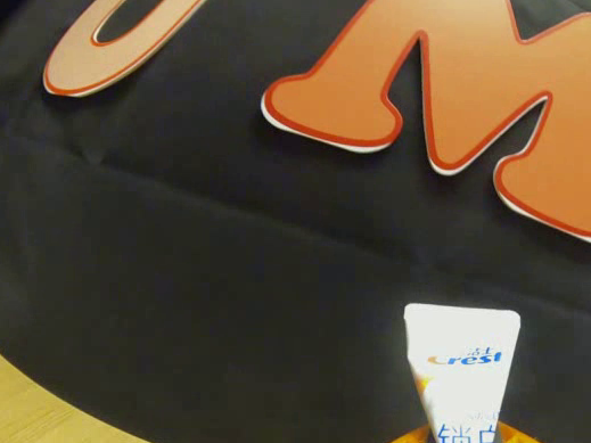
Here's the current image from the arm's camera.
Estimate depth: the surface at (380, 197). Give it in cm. 29.3 centimeters.
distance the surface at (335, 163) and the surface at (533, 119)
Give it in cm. 19.1 centimeters.
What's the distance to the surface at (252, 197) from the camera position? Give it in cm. 30.3 centimeters.
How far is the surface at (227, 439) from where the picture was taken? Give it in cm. 30.6 centimeters.
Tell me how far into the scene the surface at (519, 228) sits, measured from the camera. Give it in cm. 28.0 centimeters.
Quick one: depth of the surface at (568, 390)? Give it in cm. 26.8 centimeters.
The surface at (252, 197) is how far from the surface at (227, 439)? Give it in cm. 25.9 centimeters.
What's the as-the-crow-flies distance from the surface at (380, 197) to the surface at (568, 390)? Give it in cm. 31.2 centimeters.
